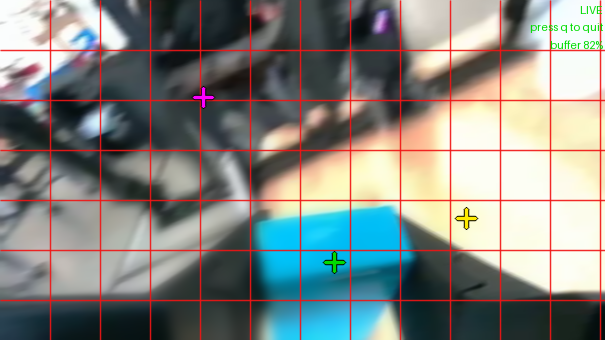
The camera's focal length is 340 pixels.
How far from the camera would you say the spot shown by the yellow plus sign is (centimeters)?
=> 46.1 cm
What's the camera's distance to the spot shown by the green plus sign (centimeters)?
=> 7.5 cm
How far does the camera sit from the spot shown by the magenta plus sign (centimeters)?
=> 20.5 cm
